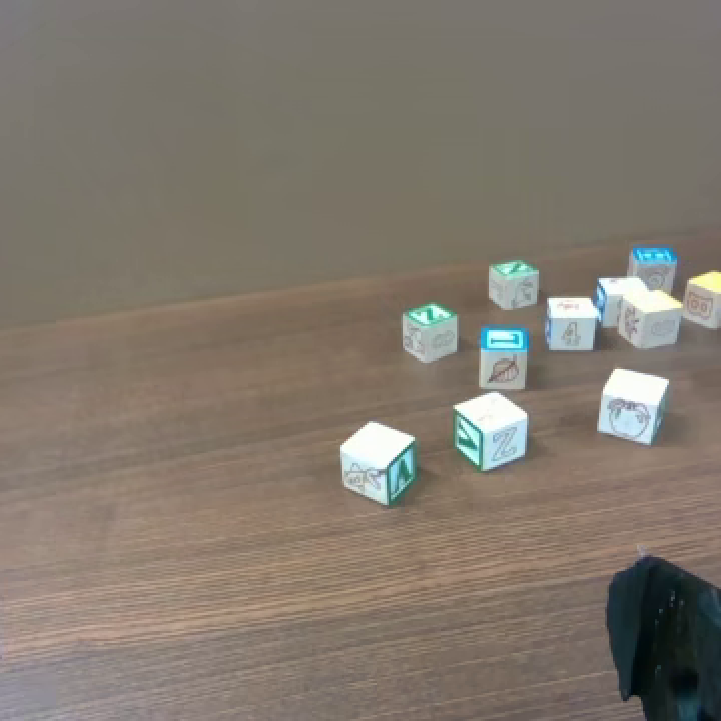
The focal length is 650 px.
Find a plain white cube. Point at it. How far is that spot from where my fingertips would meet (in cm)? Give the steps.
Where the fingertips would meet: at (308, 592), depth ≈ 9.5 cm
Plain white cube: at (635, 391), depth ≈ 37.3 cm
Forward = object depth − fingertip depth = 37.3 − 9.5 = 27.8 cm
Right of the fingertips ≈ 18.5 cm
Down from the fingertips ≈ -1.7 cm
Distance = √(forward² + right² + down²) = √(27.8² + 18.5² + (-1.7)²) = 33.4 cm
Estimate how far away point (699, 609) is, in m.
0.078
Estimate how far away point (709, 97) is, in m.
0.585
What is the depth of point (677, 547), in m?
0.307
